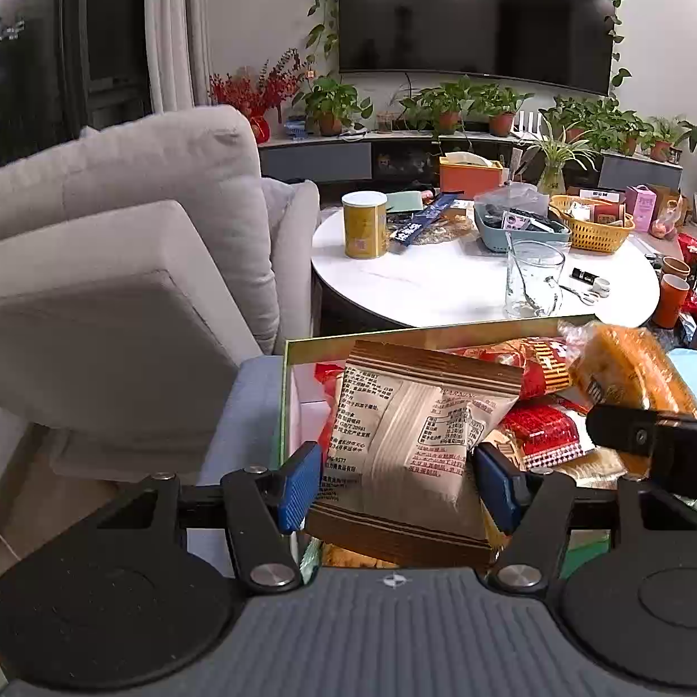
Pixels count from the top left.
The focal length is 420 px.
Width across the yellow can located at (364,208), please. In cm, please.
7.7 cm, roughly.
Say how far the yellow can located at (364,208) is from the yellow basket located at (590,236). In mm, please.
Just about 489 mm.
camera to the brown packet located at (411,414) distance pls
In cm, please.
14.9 cm or so.
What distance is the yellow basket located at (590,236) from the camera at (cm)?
I'd estimate 82.3 cm.
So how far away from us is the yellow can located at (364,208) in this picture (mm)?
Estimated at 743 mm.
